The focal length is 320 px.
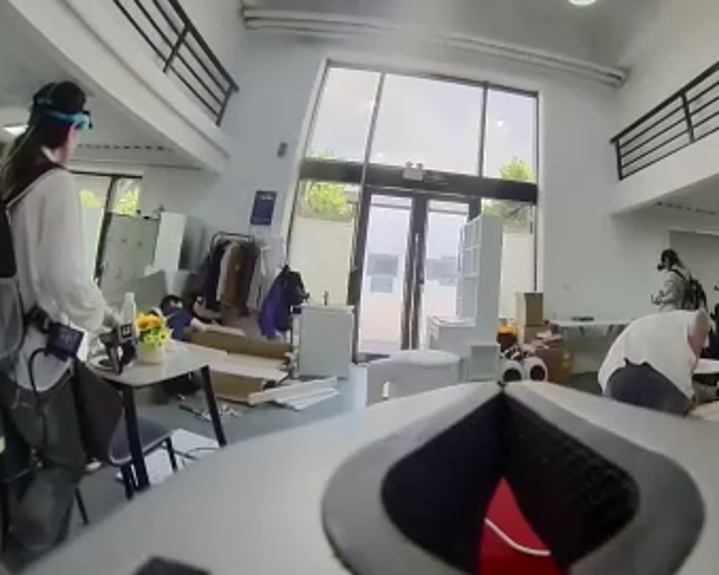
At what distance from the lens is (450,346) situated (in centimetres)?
276.9

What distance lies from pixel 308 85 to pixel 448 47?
70.91 inches

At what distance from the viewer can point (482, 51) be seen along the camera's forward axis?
9.913 feet

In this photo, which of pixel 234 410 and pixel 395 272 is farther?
pixel 395 272

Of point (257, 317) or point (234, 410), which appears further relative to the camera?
point (257, 317)

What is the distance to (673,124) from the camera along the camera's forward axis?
1.893 m

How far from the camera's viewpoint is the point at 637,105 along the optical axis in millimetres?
2387

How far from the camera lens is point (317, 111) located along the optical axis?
363.7cm

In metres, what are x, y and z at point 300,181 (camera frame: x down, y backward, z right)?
(-1.191, -3.722, -0.726)

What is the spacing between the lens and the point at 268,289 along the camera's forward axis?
3417 mm

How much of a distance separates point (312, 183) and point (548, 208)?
9.194ft

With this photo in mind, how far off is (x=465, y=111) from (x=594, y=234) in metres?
2.300

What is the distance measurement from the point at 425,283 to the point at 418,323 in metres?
0.476

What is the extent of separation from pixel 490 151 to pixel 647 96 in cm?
209.3

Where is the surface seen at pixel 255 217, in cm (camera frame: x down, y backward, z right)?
(-72.0, -357.3, -114.5)

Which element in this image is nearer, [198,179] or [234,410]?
[234,410]

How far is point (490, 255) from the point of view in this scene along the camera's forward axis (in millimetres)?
2749

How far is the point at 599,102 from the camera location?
9.615 ft

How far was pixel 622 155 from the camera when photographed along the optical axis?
280.6cm

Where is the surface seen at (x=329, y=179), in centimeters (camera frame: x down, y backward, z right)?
(-122.0, -367.4, -38.2)

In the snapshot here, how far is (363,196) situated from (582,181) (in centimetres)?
270.1
